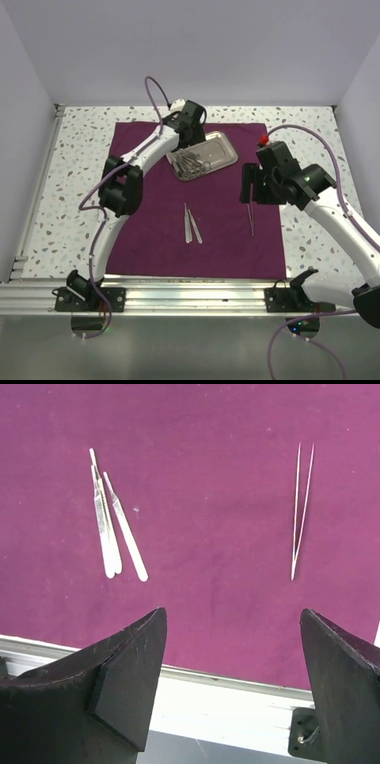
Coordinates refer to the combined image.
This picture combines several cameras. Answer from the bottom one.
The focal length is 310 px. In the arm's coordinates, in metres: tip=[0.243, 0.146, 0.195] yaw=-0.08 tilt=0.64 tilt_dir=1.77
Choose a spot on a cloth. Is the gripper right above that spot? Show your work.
Cloth: pixel (214, 432)
Where the gripper would land: (269, 550)
Error right in the picture ≈ -0.055 m
Error up in the picture ≈ 0.114 m
Picture right, in the arm's axes = (cos(yaw), sin(yaw)) = (cos(-0.08), sin(-0.08)) = (0.997, -0.080)
Picture up, in the arm's axes = (-sin(yaw), cos(yaw)) = (0.080, 0.997)
Move = error right × picture right + error up × picture up = -0.055 × (0.997, -0.080) + 0.114 × (0.080, 0.997) = (-0.046, 0.118) m
New position = tip + move = (0.243, 0.146) + (-0.046, 0.118) = (0.197, 0.264) m
Length of the move = √((-0.046)² + 0.118²) = 0.127 m
Lined up (within 0.02 m)? 0.127 ≥ 0.02, so no
